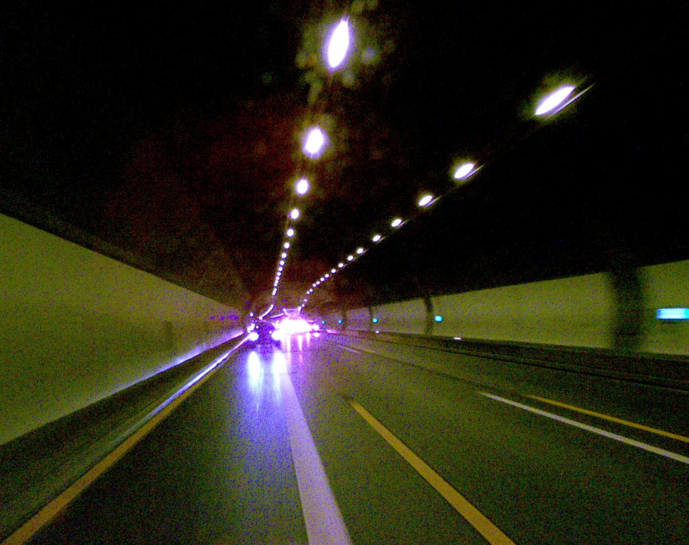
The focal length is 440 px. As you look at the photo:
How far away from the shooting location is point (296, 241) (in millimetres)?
32403

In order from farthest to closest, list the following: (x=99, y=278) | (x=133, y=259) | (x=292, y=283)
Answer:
(x=292, y=283) → (x=133, y=259) → (x=99, y=278)

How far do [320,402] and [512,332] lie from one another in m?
18.1

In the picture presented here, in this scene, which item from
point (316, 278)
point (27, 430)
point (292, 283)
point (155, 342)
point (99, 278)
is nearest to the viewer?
point (27, 430)

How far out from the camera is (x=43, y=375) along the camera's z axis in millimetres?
6093

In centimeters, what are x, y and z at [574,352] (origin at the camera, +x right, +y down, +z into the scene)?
(938, 349, 2035)

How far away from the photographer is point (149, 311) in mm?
12627

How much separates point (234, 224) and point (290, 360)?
278 inches

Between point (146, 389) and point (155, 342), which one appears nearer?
point (146, 389)

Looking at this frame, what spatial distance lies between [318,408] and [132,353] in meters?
5.19

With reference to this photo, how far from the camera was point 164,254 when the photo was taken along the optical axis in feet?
42.1

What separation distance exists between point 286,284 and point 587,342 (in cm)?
5526

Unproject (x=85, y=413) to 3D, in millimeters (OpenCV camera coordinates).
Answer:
(-4634, 2468, 6957)

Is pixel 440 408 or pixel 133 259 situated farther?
pixel 133 259

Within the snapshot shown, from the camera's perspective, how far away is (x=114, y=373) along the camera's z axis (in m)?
8.87

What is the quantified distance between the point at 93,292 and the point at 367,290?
43.3 metres

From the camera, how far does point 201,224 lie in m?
14.7

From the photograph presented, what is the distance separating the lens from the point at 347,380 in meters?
13.8

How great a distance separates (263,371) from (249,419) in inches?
280

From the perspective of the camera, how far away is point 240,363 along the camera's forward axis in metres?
17.3

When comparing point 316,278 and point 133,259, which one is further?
point 316,278

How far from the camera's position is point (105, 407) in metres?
7.64

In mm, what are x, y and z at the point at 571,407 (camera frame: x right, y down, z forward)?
(4613, 2866, 9950)
